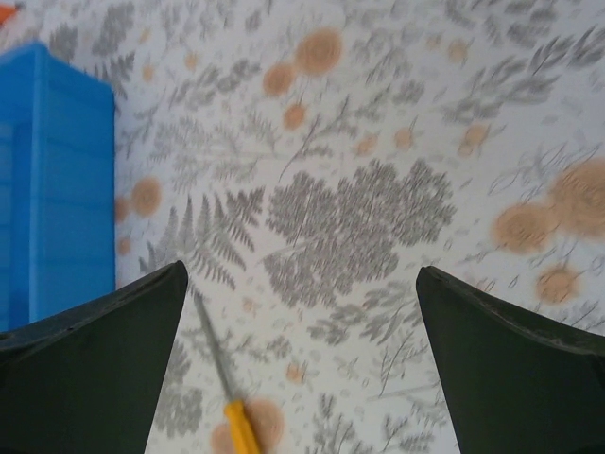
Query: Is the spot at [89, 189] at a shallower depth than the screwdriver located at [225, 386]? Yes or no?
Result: No.
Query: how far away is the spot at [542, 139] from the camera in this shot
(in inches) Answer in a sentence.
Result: Seen from the camera, the spot at [542, 139] lies at a depth of 9.0 inches.
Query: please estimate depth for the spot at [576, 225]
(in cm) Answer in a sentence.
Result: The spot at [576, 225] has a depth from the camera of 21.9 centimetres.
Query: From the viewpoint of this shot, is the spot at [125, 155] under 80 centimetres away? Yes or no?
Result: Yes.
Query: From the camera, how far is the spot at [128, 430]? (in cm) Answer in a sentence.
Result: The distance from the camera to the spot at [128, 430] is 10.3 centimetres.
